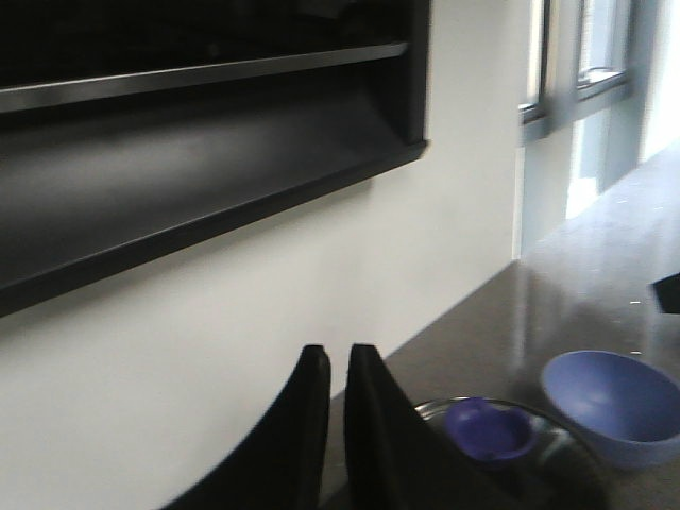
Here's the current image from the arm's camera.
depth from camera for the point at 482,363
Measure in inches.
About 28.3 in.
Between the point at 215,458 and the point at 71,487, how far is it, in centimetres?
Around 15.0 cm, point to point.
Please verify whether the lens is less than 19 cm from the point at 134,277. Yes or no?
no
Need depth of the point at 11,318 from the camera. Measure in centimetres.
Close to 37.7 cm.
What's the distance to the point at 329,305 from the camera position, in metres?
0.630 m from the camera.
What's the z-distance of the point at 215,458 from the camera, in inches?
Maybe 22.0 in.
